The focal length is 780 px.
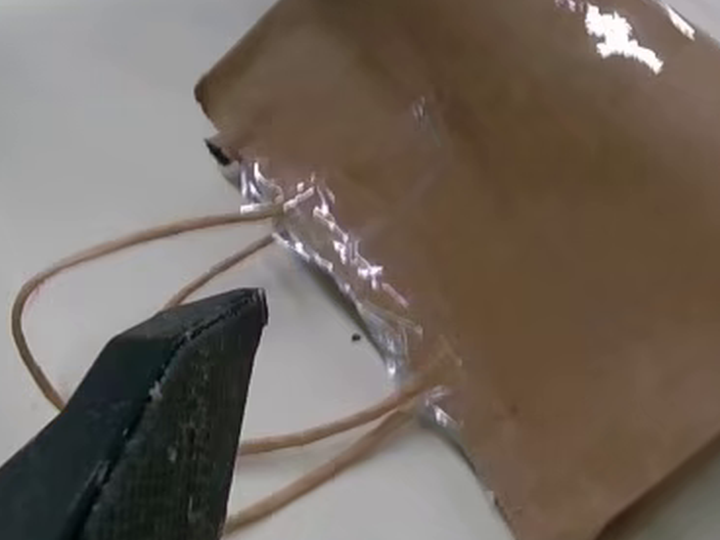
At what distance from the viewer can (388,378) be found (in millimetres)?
227

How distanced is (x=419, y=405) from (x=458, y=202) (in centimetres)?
6.0

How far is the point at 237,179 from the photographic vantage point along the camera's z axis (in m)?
0.284

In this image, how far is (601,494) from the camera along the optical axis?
0.592 feet

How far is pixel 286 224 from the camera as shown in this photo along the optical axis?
261 millimetres

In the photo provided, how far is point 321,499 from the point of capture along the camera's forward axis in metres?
0.205

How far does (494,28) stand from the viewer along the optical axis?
22.1 centimetres

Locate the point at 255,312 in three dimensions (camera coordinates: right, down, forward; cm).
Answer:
(-1.3, 0.5, 10.0)

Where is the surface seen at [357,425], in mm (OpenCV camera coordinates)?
(0, 43, 218)

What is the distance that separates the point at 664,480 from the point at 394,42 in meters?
0.154

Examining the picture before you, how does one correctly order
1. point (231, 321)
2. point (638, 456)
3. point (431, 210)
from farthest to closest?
1. point (431, 210)
2. point (638, 456)
3. point (231, 321)

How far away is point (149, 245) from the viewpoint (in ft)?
0.891

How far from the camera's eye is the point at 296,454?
8.46 inches

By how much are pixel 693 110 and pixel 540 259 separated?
0.055 meters

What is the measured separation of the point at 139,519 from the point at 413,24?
0.201m

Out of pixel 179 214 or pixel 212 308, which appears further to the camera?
pixel 179 214

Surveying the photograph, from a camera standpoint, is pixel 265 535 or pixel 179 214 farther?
pixel 179 214

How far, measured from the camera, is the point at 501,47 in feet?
0.719

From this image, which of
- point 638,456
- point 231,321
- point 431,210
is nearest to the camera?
point 231,321

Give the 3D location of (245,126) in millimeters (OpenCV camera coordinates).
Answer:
(-40, -51, 277)

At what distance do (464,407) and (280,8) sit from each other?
0.507 ft

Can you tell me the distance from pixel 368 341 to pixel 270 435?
4.0cm

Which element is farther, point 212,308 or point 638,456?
point 638,456
